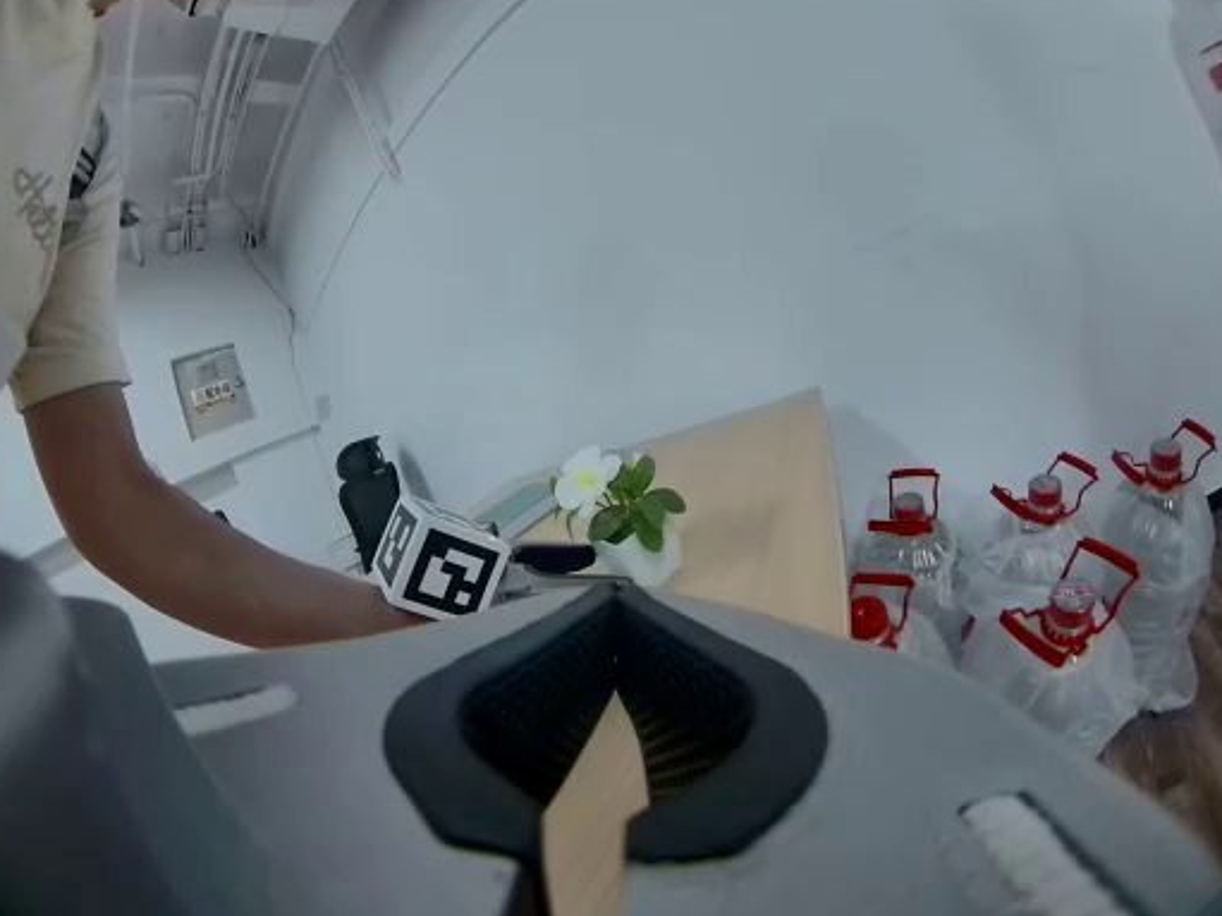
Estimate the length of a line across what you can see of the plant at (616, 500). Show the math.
True size ≈ 7.3 cm
Endpoints: (609, 544), (623, 462)
Size in the image = √((623 - 609)² + (544 - 462)²) = 83 px
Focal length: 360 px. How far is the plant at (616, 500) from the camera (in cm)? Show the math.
Distance from the camera = focal length · true size / size in the image = 360 · 7.3 / 83 = 31.7 cm
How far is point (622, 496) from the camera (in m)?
0.301
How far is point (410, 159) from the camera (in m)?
1.072
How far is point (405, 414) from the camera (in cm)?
154.8
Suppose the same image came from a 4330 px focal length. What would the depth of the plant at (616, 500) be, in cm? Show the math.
Distance from the camera = focal length · true size / size in the image = 4330 · 7.3 / 83 = 380.8 cm
